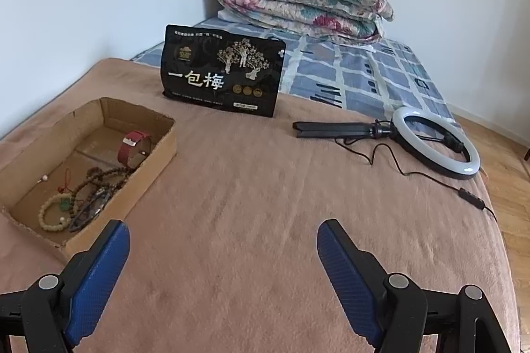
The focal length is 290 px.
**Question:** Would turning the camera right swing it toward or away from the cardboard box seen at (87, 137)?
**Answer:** Away from.

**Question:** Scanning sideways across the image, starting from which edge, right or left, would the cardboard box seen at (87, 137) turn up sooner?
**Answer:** Left.

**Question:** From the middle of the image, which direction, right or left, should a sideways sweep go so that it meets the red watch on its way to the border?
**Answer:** Left.

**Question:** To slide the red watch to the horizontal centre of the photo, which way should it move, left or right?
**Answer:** Right.

